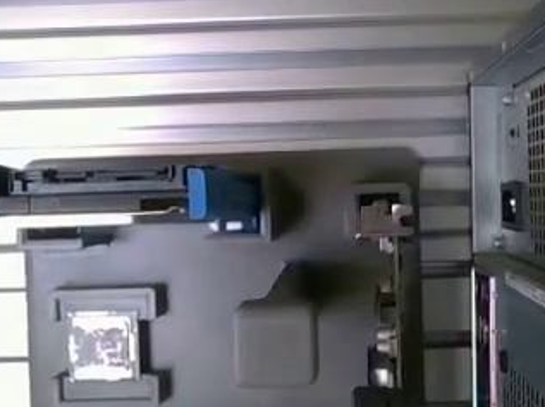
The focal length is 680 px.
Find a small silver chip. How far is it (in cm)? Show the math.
Position in the image: (102, 334)
Endpoints: (67, 346), (138, 346)
Apparent span = 138 - 67 = 71 px
Physical span ≈ 3.7 cm
Depth = focal length × physical span / apparent span = 680 × 3.7 / 71 = 35.4 cm
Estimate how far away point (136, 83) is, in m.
0.38
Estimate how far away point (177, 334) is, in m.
0.37
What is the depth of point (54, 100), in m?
0.38
